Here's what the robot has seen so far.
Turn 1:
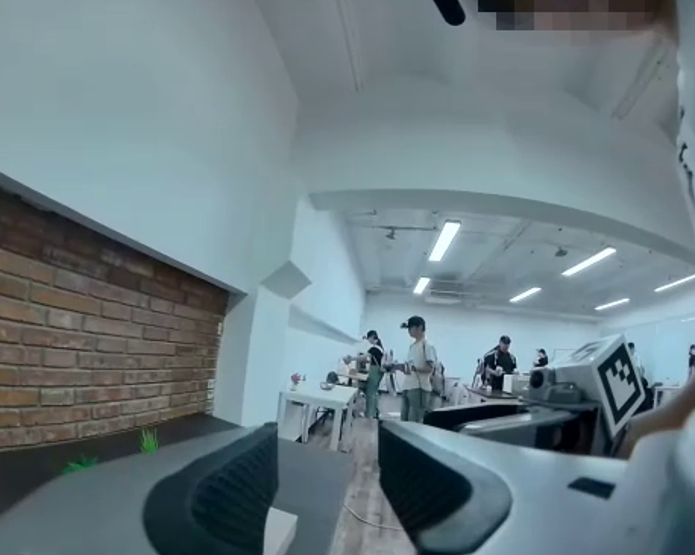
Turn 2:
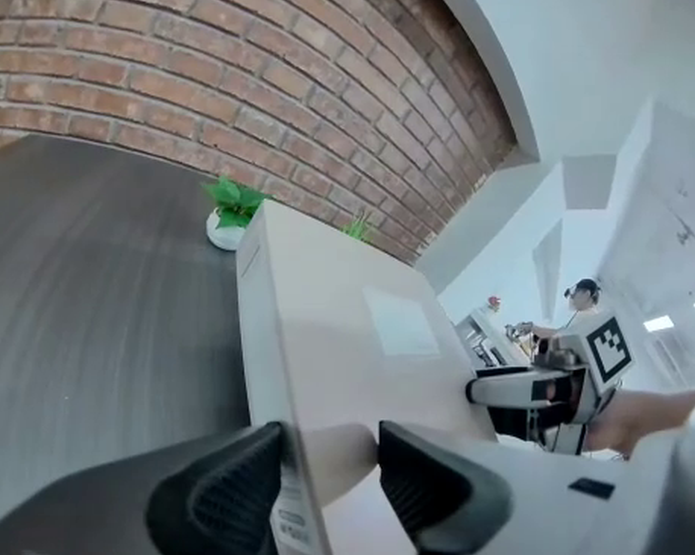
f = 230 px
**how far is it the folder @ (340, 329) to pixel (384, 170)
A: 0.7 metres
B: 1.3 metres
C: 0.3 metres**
A

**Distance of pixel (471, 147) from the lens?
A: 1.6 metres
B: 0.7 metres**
B

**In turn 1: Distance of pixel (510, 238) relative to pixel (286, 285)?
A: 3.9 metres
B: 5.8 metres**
A

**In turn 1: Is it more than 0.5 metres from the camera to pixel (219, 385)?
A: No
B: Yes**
B

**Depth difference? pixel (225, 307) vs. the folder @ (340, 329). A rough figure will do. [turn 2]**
0.1 metres

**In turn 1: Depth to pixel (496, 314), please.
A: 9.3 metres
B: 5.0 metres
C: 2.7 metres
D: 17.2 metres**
B

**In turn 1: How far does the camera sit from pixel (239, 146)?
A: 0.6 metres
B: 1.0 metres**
B

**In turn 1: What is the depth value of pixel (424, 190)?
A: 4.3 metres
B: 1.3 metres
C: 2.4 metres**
B

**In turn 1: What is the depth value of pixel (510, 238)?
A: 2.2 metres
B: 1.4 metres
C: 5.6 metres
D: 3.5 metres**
D

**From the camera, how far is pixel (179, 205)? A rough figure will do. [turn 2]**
0.3 metres

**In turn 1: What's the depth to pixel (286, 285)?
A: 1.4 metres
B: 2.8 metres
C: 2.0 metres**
A

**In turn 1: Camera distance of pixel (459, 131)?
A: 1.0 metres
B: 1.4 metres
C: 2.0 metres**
B

